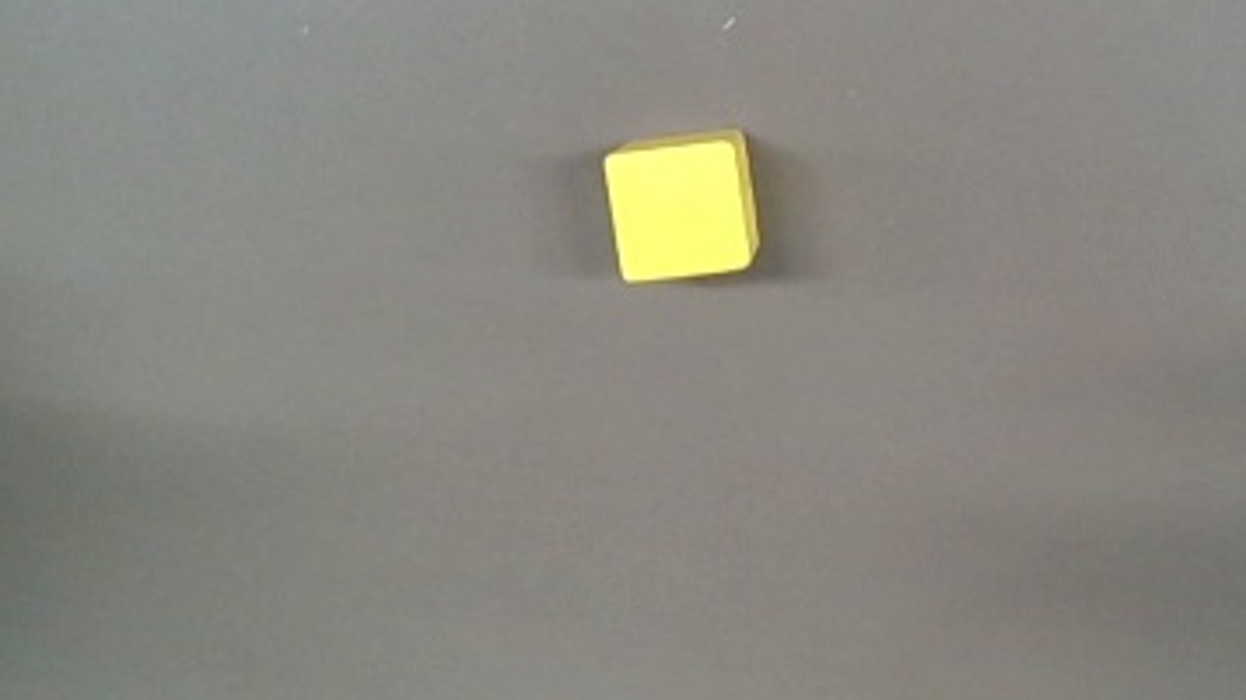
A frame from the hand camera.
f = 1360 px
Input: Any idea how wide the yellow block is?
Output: 5.2 cm
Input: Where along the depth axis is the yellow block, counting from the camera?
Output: 50.5 cm
